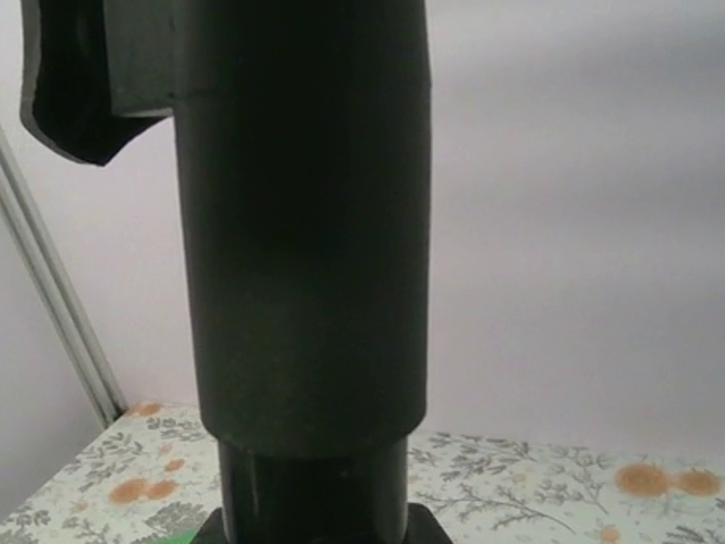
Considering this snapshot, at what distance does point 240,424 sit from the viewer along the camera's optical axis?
0.230ft

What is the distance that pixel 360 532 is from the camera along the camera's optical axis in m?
0.073

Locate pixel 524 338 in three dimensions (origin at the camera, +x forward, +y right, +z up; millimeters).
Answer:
(583, 135, -57)

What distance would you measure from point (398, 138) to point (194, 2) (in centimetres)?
2.3

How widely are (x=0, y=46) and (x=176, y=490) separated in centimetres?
48.9

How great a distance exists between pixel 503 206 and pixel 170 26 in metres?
0.482

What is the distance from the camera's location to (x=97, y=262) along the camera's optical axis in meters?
0.772

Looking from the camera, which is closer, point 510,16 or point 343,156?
point 343,156

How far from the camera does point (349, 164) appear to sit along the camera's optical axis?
6.5 centimetres

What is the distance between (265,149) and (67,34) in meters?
0.041

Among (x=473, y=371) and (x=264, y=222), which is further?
(x=473, y=371)

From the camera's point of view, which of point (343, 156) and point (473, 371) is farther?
point (473, 371)

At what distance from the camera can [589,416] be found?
1.939 ft

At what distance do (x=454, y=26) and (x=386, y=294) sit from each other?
0.457 metres

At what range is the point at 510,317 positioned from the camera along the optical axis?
0.580 metres

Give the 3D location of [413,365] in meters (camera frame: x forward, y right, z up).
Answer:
(0.073, 0.005, -0.010)

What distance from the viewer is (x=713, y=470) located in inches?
21.59

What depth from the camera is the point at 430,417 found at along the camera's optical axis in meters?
0.669

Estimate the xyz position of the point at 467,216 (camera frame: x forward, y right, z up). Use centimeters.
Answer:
(55.3, 8.2, 4.3)

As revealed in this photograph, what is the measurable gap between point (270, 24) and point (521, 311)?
20.91 inches

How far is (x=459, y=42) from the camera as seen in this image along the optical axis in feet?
1.616

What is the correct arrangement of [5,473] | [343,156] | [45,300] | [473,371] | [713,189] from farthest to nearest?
[45,300] → [5,473] → [473,371] → [713,189] → [343,156]

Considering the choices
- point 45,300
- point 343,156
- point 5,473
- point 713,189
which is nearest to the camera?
point 343,156
